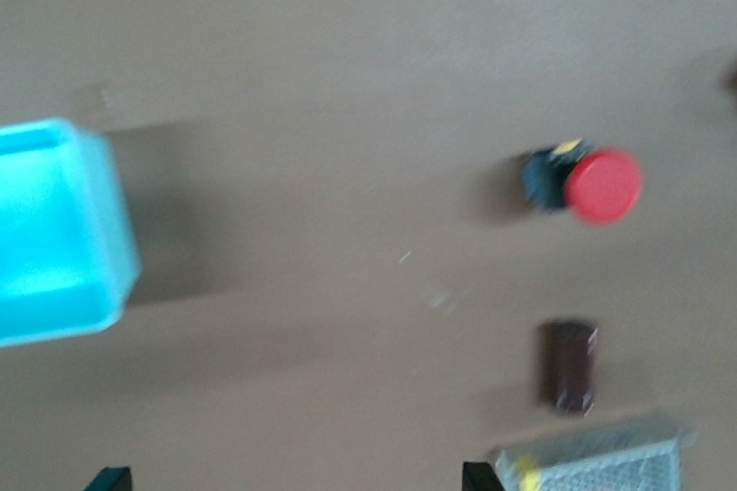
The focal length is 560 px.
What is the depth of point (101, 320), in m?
0.297
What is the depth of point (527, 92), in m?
0.351
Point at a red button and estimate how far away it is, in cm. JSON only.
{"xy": [605, 182], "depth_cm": 29.2}
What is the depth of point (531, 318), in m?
0.389
